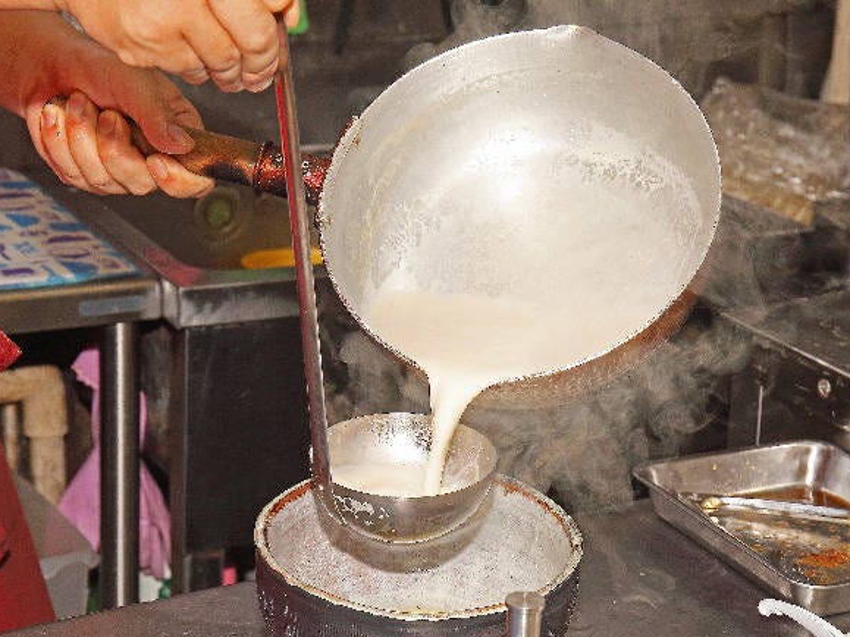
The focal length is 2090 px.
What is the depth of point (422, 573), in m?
1.275
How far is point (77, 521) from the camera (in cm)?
201.3
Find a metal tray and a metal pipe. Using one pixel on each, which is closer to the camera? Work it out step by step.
Metal tray: pixel (793, 537), depth ≈ 139.9 cm
Metal pipe: pixel (119, 467), depth ≈ 185.2 cm
Comparison: 139.9 < 185.2
Closer: metal tray
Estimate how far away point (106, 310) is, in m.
1.783
